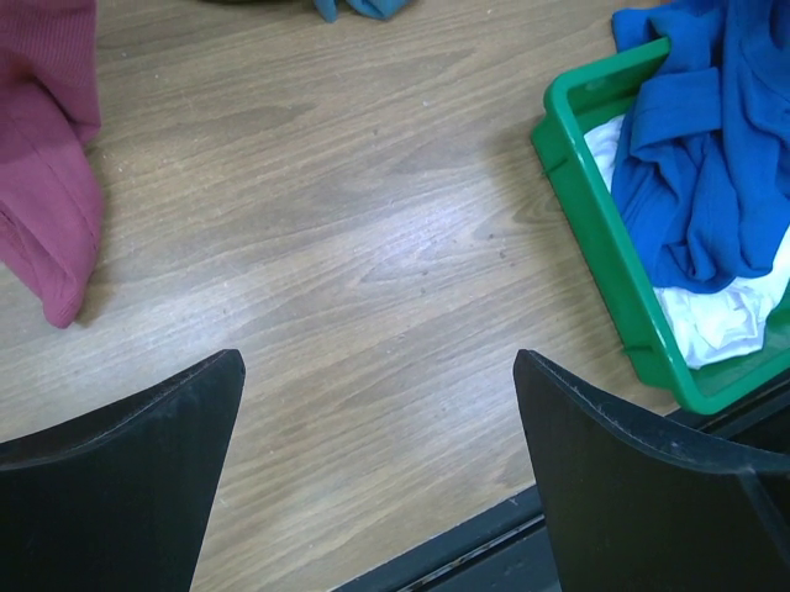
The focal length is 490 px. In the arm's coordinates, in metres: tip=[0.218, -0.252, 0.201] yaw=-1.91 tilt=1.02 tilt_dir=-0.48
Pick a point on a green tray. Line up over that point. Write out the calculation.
Green tray: at (596, 91)
Going straight down, the gripper lands at: (329, 364)
Error right in the picture: about 0.188 m
Error up in the picture: about 0.197 m
Picture right, in the arm's axes = (cos(yaw), sin(yaw)) = (cos(-1.91), sin(-1.91)) = (-0.333, -0.943)
Picture up, in the arm's axes = (-sin(yaw), cos(yaw)) = (0.943, -0.333)
Move = error right * picture right + error up * picture up = 0.188 * (-0.333, -0.943) + 0.197 * (0.943, -0.333) = (0.123, -0.243) m
New position = tip + move = (0.218, -0.252) + (0.123, -0.243) = (0.341, -0.495) m
Distance to move = sqrt(0.123^2 + (-0.243)^2) = 0.272 m
Lined up before moving (within 0.02 m)? 0.272 >= 0.02, so no
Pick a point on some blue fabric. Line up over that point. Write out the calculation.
Blue fabric: at (700, 185)
Going straight down, the gripper lands at: (329, 364)
Error right in the picture: about 0.261 m
Error up in the picture: about 0.127 m
Picture right, in the arm's axes = (cos(yaw), sin(yaw)) = (cos(-1.91), sin(-1.91)) = (-0.333, -0.943)
Picture up, in the arm's axes = (-sin(yaw), cos(yaw)) = (0.943, -0.333)
Move = error right * picture right + error up * picture up = 0.261 * (-0.333, -0.943) + 0.127 * (0.943, -0.333) = (0.033, -0.288) m
New position = tip + move = (0.218, -0.252) + (0.033, -0.288) = (0.251, -0.540) m
Distance to move = sqrt(0.033^2 + (-0.288)^2) = 0.290 m
Lined up before moving (within 0.02 m)? 0.290 >= 0.02, so no
